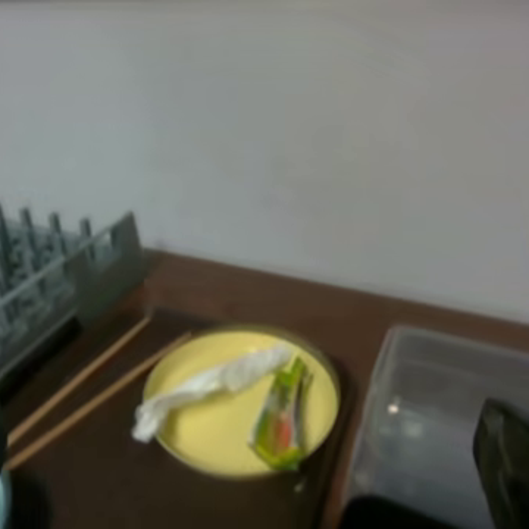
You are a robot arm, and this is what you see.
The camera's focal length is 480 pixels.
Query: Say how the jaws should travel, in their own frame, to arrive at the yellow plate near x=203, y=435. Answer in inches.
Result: 1.2 to the left / 10.1 down / 10.3 forward
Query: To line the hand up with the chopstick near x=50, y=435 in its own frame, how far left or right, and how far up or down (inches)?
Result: 6.7 to the left / 10.1 down
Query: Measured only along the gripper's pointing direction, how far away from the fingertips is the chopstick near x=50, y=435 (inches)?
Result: 10.3
